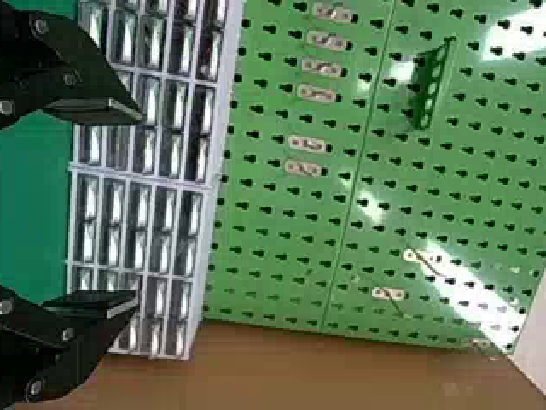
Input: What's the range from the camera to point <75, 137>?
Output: 56.2 cm from the camera.
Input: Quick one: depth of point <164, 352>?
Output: Maybe 63.3 cm.
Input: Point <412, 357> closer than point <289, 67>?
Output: no
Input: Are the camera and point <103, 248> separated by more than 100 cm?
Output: no
